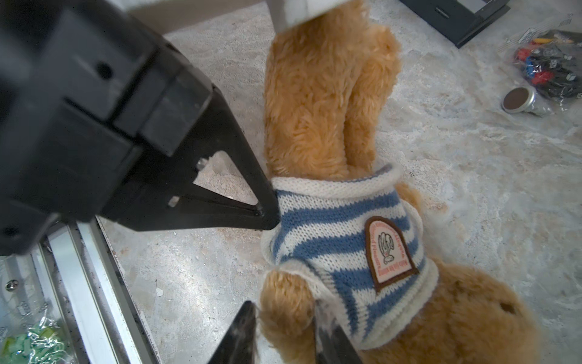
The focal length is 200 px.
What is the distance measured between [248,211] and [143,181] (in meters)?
0.056

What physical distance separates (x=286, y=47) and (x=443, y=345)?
0.598ft

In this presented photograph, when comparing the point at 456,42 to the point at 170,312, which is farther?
the point at 456,42

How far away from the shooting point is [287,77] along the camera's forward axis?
116 millimetres

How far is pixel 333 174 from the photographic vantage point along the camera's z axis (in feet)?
0.424

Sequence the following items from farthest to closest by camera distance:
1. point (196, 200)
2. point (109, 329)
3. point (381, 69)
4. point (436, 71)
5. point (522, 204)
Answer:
point (436, 71), point (522, 204), point (109, 329), point (381, 69), point (196, 200)

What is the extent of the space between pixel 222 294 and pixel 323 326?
16.0 centimetres

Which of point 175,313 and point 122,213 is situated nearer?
point 122,213

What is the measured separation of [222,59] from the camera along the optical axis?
290 millimetres

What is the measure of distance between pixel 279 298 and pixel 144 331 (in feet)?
0.607

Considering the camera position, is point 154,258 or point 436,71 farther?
point 436,71

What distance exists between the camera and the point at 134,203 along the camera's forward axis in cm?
8.0

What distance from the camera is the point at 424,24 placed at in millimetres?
310

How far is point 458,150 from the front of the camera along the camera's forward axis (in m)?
0.252

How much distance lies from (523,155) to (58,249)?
54.2 centimetres

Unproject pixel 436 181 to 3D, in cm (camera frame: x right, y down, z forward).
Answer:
(18.4, -1.6, 24.0)

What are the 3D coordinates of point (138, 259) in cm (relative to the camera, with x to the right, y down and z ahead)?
(-15.0, 6.2, 21.6)

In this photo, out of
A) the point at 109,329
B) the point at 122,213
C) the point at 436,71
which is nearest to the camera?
the point at 122,213

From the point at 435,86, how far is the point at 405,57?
0.189 ft

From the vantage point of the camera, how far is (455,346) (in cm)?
11.7

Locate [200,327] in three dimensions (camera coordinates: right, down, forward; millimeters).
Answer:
(-77, 118, 198)

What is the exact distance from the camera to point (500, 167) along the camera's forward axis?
24.6cm

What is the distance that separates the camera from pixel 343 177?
0.133 meters
